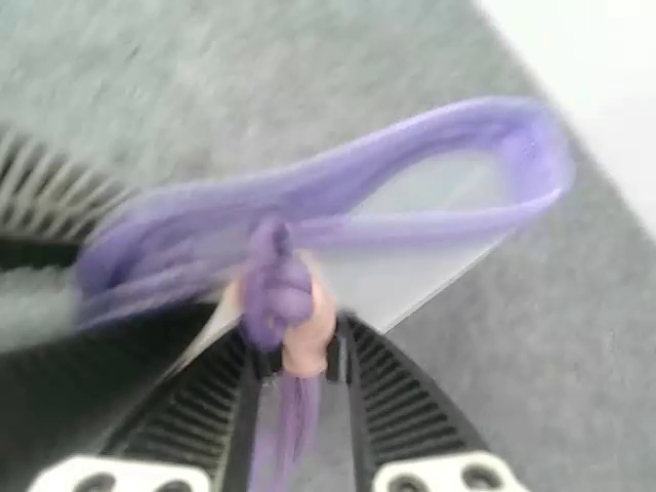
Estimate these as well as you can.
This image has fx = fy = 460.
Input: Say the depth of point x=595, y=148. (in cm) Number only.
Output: 40.4
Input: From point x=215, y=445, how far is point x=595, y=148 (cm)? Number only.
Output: 42.3
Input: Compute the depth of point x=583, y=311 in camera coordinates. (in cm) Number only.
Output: 37.7
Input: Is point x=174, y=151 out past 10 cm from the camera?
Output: Yes
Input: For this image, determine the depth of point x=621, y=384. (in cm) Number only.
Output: 36.9
